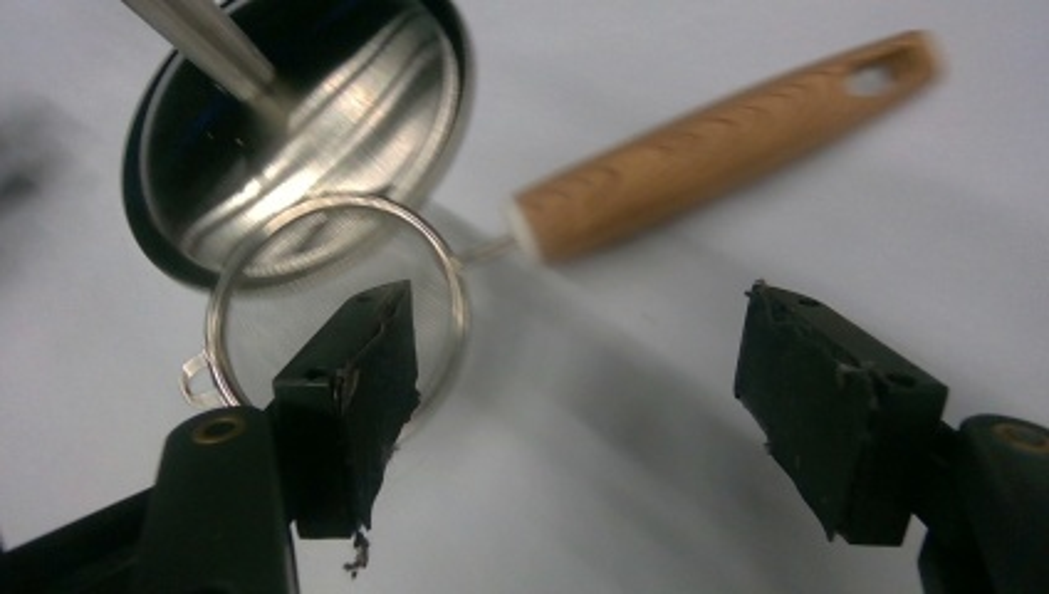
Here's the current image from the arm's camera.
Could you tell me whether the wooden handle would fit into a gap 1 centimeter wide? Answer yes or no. no
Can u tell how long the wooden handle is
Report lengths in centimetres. 12.6
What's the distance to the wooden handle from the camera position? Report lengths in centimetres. 13.6
